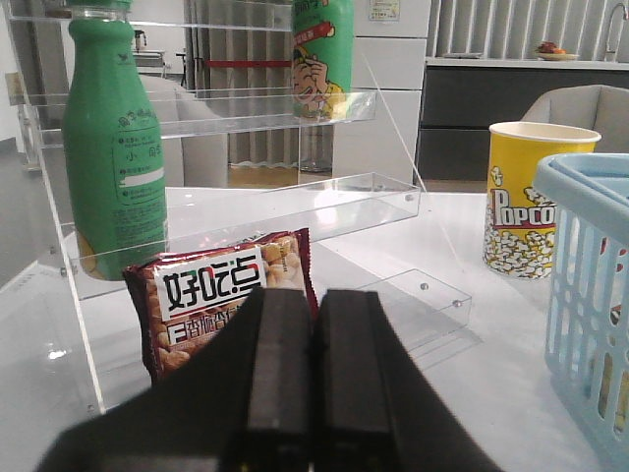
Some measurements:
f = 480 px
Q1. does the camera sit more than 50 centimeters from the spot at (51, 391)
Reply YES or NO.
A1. NO

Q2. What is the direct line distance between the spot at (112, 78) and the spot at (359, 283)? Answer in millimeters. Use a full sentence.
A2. Going straight from the spot at (112, 78) to the spot at (359, 283) covers 367 millimeters.

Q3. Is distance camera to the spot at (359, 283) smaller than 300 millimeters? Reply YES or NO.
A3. NO

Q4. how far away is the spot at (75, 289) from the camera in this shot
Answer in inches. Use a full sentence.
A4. The range from the camera to the spot at (75, 289) is 12.4 inches.

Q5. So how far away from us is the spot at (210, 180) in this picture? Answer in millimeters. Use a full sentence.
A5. From where the picture was taken, the spot at (210, 180) is about 1645 millimeters away.

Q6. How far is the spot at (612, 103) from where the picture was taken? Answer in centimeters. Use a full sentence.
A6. The distance from the camera to the spot at (612, 103) is 158.2 centimeters.

